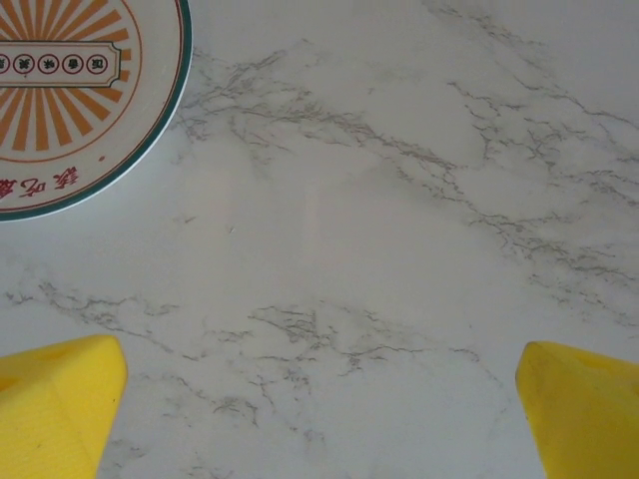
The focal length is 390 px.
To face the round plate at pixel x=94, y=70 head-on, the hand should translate 13.9 centimeters left and 4.6 centimeters up.
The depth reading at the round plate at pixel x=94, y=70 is 23.3 centimeters.
